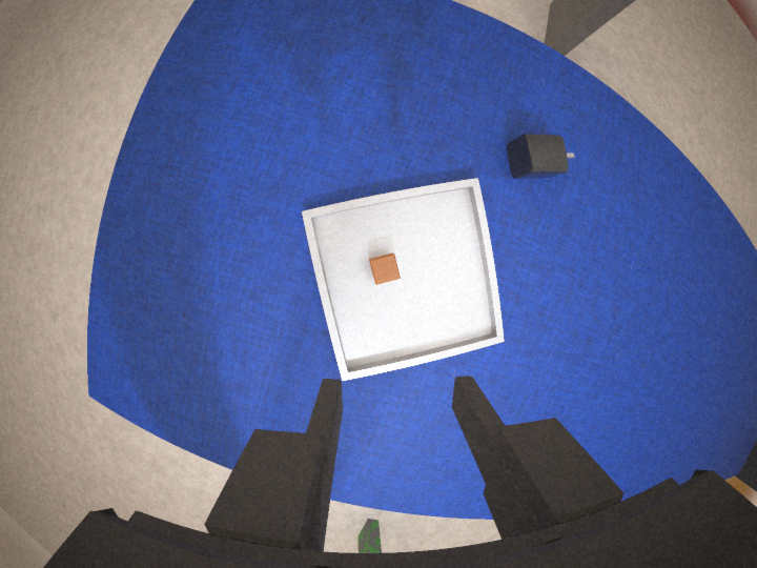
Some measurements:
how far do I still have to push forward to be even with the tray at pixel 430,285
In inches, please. The along-axis distance from the fingertips to the tray at pixel 430,285 works out to 6.9 in.
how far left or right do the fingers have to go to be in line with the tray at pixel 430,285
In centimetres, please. The off-center distance of the tray at pixel 430,285 from the gripper centerline is 4.4 cm to the right.
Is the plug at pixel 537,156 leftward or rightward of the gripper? Relative to the end effector, the plug at pixel 537,156 falls on the right.
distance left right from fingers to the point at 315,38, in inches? Taken left-right from the claw, the point at 315,38 is located 2.6 in to the left.
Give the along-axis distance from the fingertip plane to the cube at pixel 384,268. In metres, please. Projected onto the approach axis, the distance from the fingertips to the cube at pixel 384,268 comes to 0.152 m.
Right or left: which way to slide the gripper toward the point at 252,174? From the hand's current position, the point at 252,174 is to the left.
